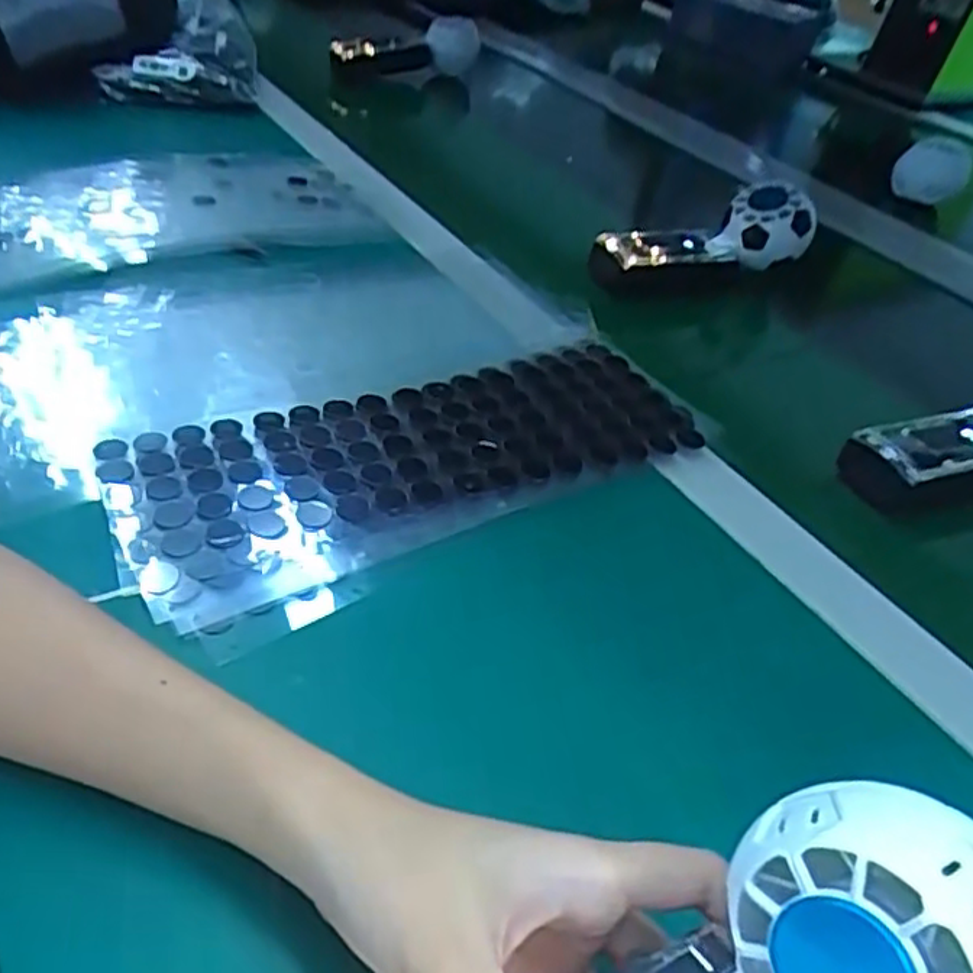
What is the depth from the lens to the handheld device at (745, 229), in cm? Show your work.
Edge pixels: (617, 269), (816, 208)
Actual size parallel to the image plane ~ 14.9 cm
Apparent size = sqrt((816 - 617)**2 + (269 - 208)**2) = 208 px
Focal length ~ 820 px
Depth = focal length * actual size / apparent size = 820 * 14.9 / 208 = 58.7 cm
